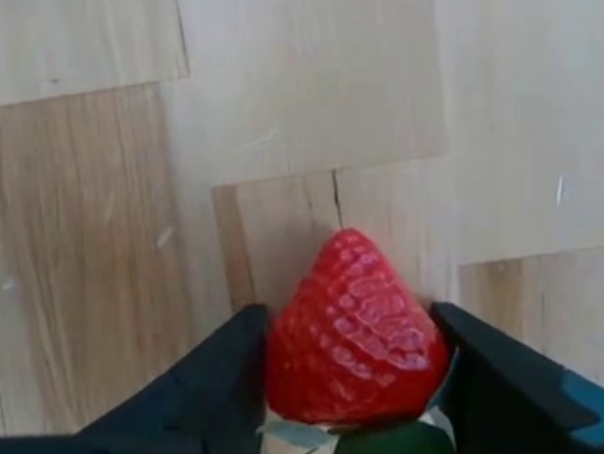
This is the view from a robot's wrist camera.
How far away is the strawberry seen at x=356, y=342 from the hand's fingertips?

Looks like 0.9 in.

